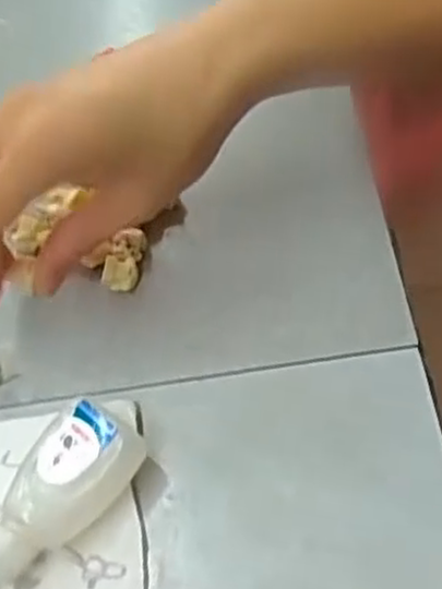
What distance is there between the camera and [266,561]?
290 mm

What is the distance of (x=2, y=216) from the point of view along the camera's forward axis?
0.301m

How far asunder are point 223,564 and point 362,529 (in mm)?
50

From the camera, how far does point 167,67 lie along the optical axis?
0.284m

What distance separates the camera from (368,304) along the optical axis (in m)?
0.340

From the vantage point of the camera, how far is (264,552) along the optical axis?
29.1 centimetres

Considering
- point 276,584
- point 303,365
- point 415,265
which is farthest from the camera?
point 415,265

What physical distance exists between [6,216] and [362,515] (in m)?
0.169

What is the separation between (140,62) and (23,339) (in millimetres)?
139

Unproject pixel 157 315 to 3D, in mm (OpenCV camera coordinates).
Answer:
(-28, 9, 355)

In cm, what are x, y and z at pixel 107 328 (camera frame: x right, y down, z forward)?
(-4.9, 1.5, 35.3)

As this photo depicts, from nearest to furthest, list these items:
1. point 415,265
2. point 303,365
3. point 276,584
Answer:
point 276,584, point 303,365, point 415,265

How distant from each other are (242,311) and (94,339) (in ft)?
0.214

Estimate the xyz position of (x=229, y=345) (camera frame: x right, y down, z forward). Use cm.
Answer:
(0.4, 2.1, 34.4)

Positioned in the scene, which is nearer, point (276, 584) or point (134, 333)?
point (276, 584)

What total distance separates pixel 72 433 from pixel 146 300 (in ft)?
0.259

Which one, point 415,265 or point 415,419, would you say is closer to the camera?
point 415,419

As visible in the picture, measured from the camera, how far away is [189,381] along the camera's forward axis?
334 millimetres

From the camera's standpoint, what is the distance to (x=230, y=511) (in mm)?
301

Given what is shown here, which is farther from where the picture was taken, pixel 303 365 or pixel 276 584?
pixel 303 365

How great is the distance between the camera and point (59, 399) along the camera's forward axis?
340 millimetres

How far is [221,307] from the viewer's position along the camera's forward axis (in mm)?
358

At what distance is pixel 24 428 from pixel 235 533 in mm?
96
